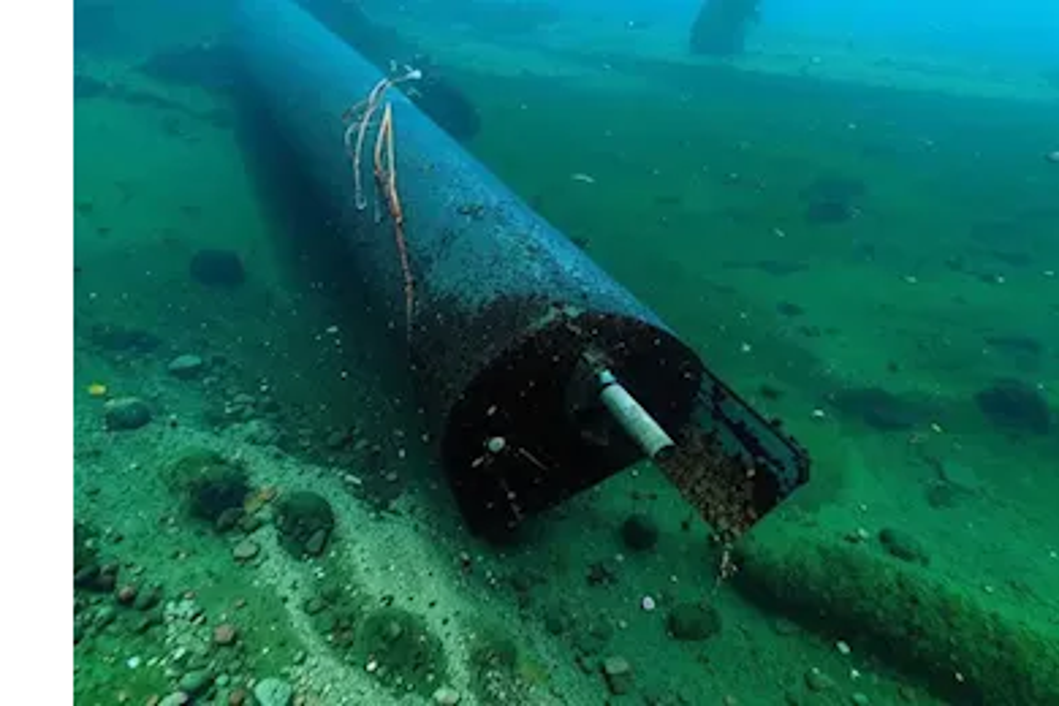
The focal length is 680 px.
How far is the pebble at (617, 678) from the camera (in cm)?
295.1
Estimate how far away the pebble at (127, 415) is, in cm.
394.7
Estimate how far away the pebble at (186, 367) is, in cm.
448.8
